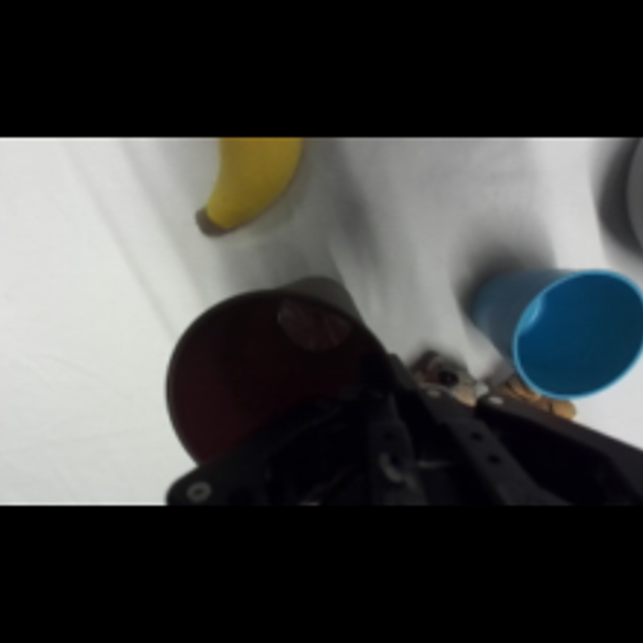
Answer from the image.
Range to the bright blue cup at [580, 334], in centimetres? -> 25 cm
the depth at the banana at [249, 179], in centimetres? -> 23 cm
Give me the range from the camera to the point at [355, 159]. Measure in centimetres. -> 25 cm
